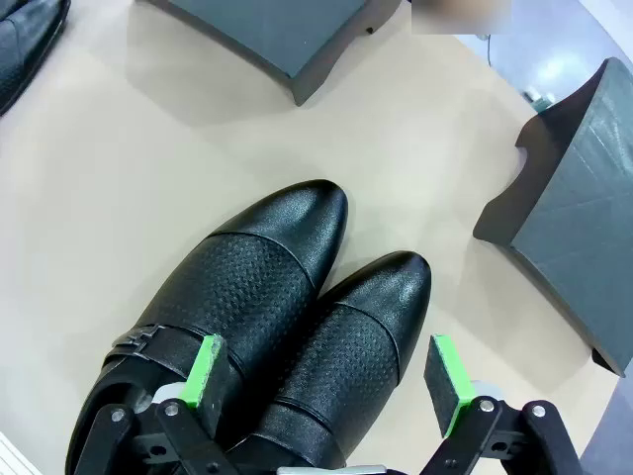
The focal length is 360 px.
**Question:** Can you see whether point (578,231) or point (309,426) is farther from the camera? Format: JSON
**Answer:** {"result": "point (578,231)"}

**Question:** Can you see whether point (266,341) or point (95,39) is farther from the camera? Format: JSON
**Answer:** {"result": "point (95,39)"}

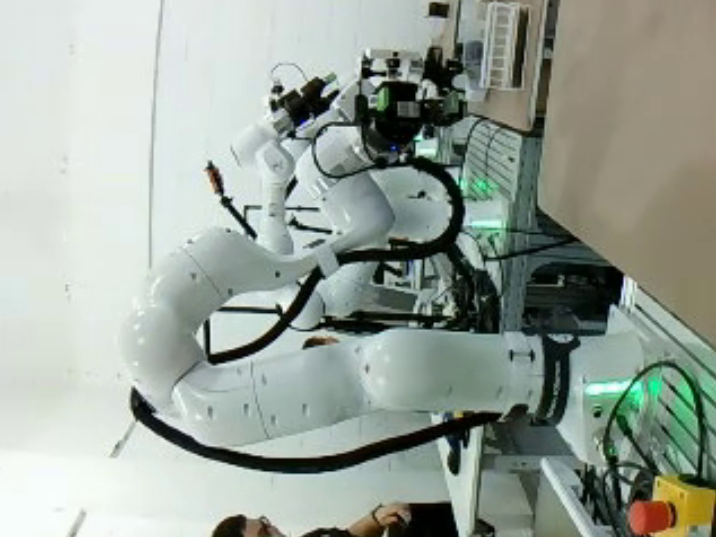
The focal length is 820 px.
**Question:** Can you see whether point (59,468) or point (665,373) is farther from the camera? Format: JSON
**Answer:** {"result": "point (59,468)"}

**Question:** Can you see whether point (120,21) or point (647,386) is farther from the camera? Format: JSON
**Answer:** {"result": "point (120,21)"}

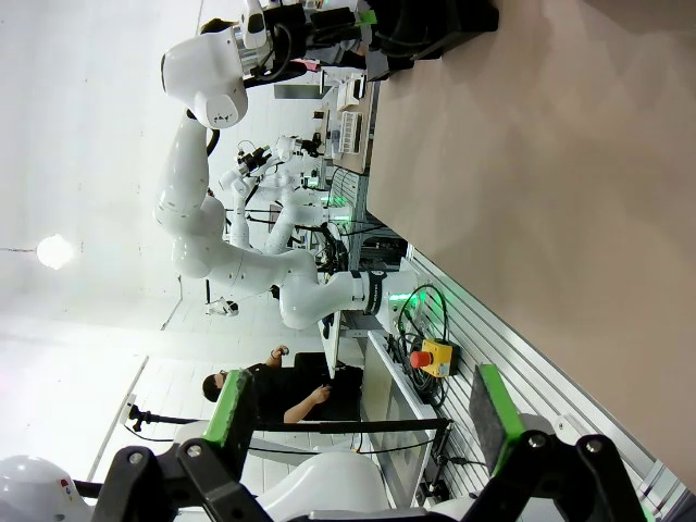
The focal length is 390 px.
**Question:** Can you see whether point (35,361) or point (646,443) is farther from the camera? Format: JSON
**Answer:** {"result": "point (35,361)"}

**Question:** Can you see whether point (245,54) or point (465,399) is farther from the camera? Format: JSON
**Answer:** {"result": "point (465,399)"}

